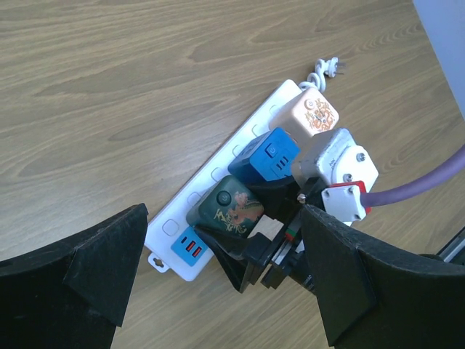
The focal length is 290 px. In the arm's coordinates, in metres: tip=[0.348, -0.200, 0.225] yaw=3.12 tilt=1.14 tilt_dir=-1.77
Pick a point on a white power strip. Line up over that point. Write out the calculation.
White power strip: pixel (168, 225)
Spot straight below the gripper: (166, 227)
Offset right in the image ≈ 0.003 m
Offset up in the image ≈ 0.002 m
Image right, in the arm's axes = (cos(yaw), sin(yaw)) = (cos(3.12), sin(3.12)) = (-1.000, 0.022)
Image up, in the arm's axes = (-sin(yaw), cos(yaw)) = (-0.022, -1.000)
Move = offset right × image right + offset up × image up = 0.003 × (-1.000, 0.022) + 0.002 × (-0.022, -1.000) = (-0.003, -0.002) m
Target = tip + move = (0.348, -0.200) + (-0.003, -0.002) = (0.345, -0.202) m
Distance to move = √((-0.003)² + (-0.002)²) = 0.004 m
Lined up already (within 0.02 m)? 0.004 < 0.02, so yes
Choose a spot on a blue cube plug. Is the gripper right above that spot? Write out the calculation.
Blue cube plug: pixel (265, 160)
Spot straight below the gripper: (166, 227)
Offset right in the image ≈ 0.092 m
Offset up in the image ≈ 0.069 m
Image right, in the arm's axes = (cos(yaw), sin(yaw)) = (cos(3.12), sin(3.12)) = (-1.000, 0.022)
Image up, in the arm's axes = (-sin(yaw), cos(yaw)) = (-0.022, -1.000)
Move = offset right × image right + offset up × image up = 0.092 × (-1.000, 0.022) + 0.069 × (-0.022, -1.000) = (-0.094, -0.067) m
Target = tip + move = (0.348, -0.200) + (-0.094, -0.067) = (0.254, -0.267) m
Distance to move = √((-0.094)² + (-0.067)²) = 0.115 m
Lined up (within 0.02 m)? 0.115 ≥ 0.02, so no
